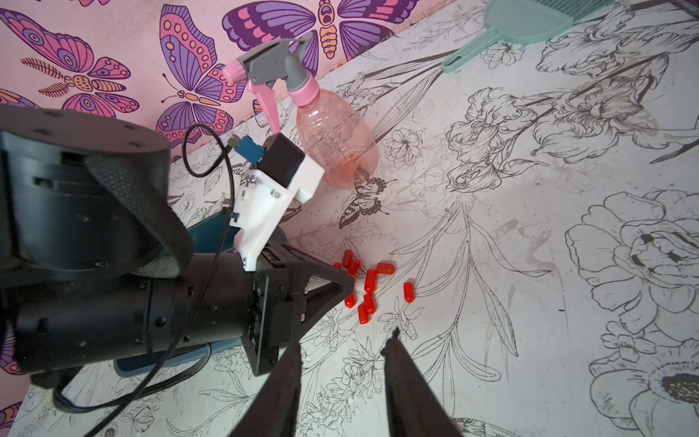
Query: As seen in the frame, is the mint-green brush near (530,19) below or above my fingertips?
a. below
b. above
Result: b
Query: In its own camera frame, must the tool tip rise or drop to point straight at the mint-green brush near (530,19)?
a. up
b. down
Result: a
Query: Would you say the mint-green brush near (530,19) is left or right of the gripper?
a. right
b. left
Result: a
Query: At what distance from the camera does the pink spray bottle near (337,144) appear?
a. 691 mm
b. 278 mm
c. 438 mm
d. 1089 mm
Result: b
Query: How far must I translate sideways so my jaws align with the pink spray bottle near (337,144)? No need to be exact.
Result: 9 mm to the left
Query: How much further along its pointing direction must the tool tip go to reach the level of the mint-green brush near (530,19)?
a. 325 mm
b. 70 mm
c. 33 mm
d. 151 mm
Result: a
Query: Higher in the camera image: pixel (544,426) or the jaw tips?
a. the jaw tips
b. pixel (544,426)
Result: a
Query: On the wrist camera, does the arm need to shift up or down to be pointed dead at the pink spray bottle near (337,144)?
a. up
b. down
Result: a
